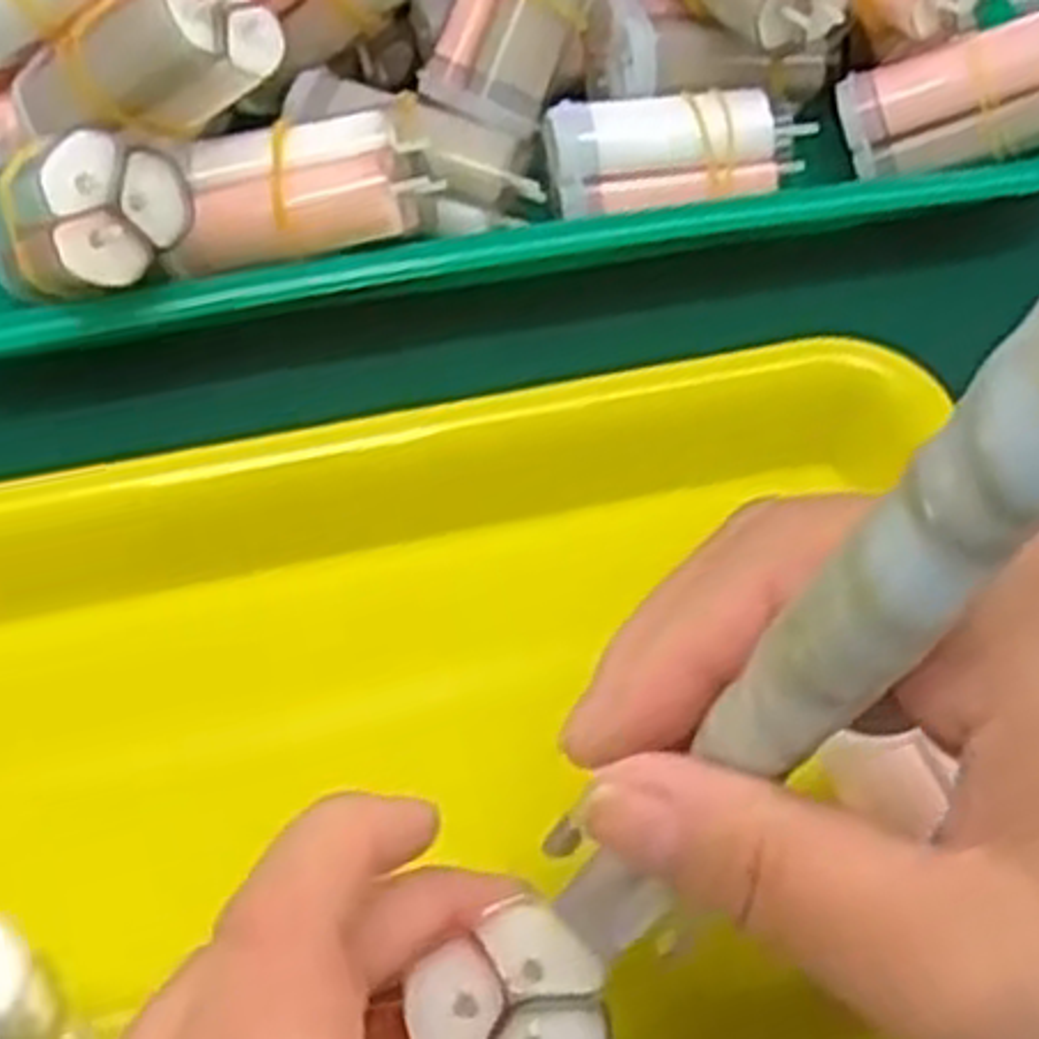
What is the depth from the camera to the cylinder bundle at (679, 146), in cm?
42.1
